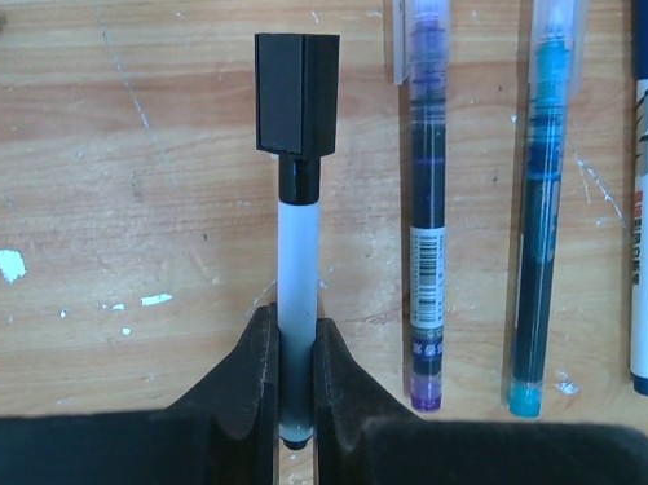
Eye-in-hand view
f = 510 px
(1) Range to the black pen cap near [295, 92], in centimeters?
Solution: Approximately 9.6 centimeters
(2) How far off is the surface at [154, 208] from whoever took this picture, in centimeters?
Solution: Approximately 13.8 centimeters
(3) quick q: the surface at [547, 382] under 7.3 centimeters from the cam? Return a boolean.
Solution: False
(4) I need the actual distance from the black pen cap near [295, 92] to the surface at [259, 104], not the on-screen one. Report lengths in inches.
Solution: Approximately 0.4 inches
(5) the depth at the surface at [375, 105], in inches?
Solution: Approximately 5.6 inches
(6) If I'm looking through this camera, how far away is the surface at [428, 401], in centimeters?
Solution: Approximately 15.5 centimeters
